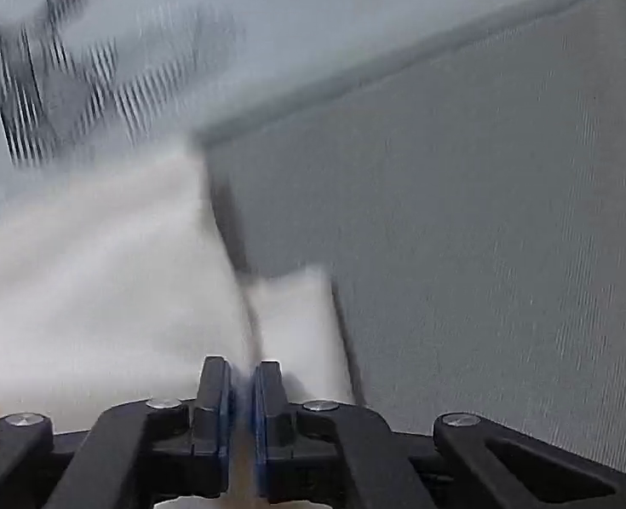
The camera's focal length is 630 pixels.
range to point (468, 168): 234 mm.
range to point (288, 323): 187 mm.
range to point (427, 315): 207 mm.
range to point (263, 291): 204 mm.
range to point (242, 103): 264 mm.
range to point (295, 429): 104 mm.
